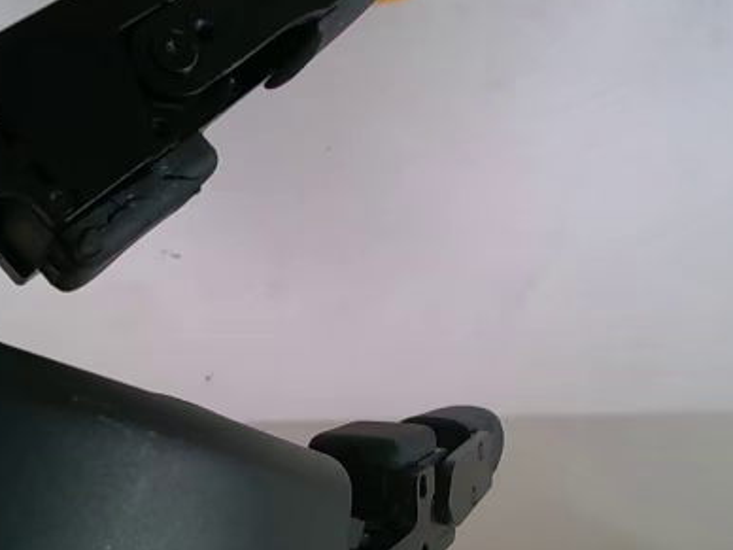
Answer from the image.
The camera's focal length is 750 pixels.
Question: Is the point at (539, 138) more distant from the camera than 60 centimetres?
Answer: no

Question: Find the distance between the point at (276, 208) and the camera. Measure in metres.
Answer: Depth: 0.376 metres.

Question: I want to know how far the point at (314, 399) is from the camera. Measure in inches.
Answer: Roughly 22.3 inches.

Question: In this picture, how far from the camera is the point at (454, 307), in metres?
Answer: Its depth is about 0.476 metres.

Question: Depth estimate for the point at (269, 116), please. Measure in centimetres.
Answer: Around 32.2 centimetres.

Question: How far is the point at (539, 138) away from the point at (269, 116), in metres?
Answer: I'd say 0.125 metres.

